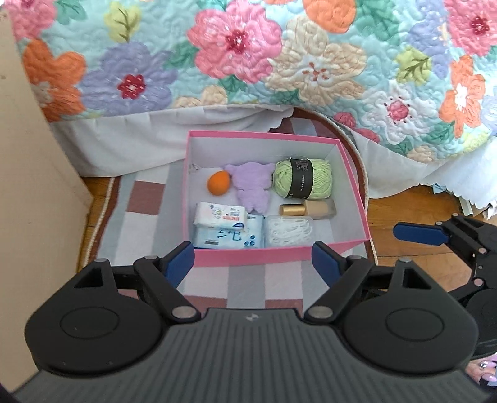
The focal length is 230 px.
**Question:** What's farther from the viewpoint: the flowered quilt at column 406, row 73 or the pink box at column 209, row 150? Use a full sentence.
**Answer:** Looking at the flowered quilt at column 406, row 73 and the pink box at column 209, row 150, the one further back is the pink box.

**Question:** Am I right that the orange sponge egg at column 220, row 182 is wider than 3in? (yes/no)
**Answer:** No

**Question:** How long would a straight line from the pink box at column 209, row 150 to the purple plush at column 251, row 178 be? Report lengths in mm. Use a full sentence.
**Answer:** A straight line from the pink box at column 209, row 150 to the purple plush at column 251, row 178 would be 92mm long.

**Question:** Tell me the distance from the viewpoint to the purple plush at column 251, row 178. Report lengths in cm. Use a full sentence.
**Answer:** From the lens, the purple plush at column 251, row 178 is about 42.8cm away.

